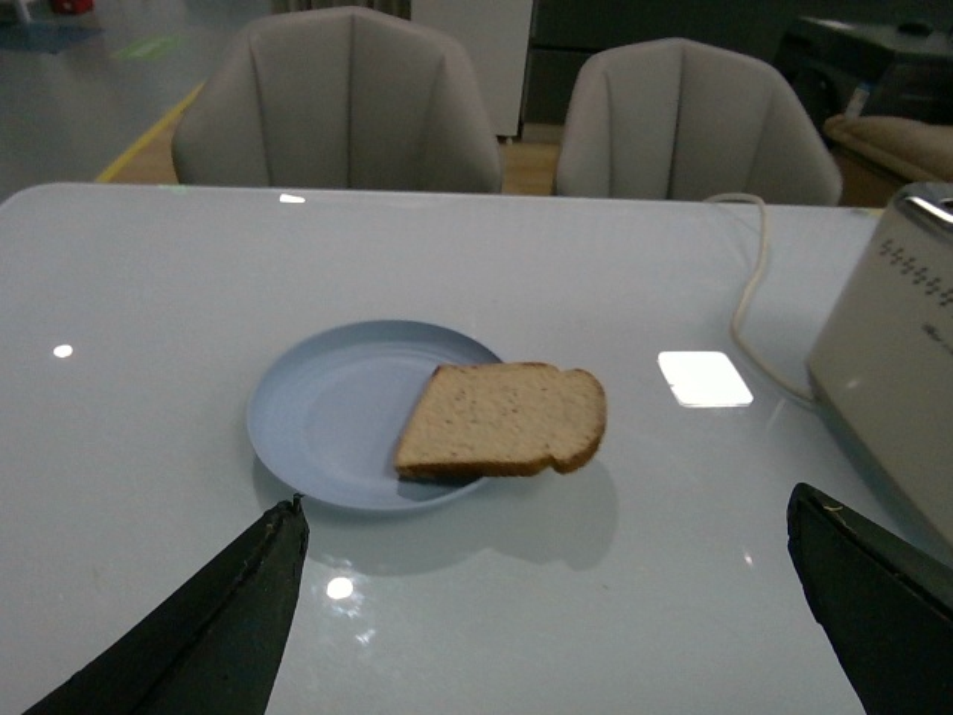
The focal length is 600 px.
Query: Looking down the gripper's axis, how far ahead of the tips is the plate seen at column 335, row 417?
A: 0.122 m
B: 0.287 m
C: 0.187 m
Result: B
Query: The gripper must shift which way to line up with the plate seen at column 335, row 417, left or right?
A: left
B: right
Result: A
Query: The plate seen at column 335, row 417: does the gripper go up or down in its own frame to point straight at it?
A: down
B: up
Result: A
